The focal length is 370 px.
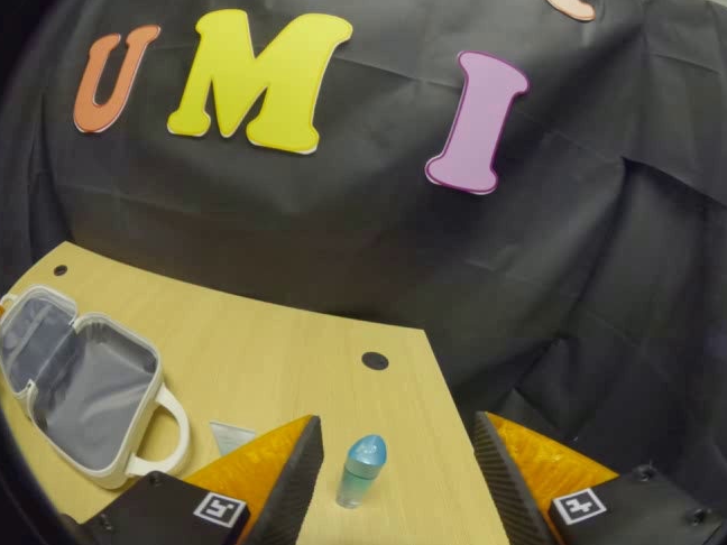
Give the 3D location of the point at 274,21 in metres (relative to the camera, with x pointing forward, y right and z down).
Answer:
(0.530, -0.183, -0.540)

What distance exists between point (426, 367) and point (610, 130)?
75.4cm

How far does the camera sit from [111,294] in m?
0.615

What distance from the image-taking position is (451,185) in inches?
26.83

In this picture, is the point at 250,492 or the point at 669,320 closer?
the point at 250,492

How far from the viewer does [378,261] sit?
75.1cm

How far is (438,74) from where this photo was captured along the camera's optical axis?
58.7 cm

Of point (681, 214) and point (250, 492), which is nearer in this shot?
point (250, 492)

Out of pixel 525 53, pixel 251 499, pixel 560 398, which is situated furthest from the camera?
pixel 560 398

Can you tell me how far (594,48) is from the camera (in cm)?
56.2

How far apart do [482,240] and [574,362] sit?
0.466m

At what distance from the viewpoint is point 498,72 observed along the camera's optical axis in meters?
0.581

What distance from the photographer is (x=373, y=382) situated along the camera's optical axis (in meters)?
0.633

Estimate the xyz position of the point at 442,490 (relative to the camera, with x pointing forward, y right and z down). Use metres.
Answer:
(0.434, 0.107, 0.355)

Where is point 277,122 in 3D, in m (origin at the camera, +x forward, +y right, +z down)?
(0.611, -0.161, -0.310)

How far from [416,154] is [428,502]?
0.656 meters

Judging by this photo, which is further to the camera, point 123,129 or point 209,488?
point 123,129

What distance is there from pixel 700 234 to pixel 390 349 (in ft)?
2.495

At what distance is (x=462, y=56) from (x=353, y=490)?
2.600 feet

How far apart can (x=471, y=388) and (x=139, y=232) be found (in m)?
0.956

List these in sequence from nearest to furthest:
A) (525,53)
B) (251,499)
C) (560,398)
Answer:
1. (251,499)
2. (525,53)
3. (560,398)

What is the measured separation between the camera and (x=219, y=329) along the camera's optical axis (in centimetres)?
64.5

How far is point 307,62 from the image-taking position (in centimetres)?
56.6
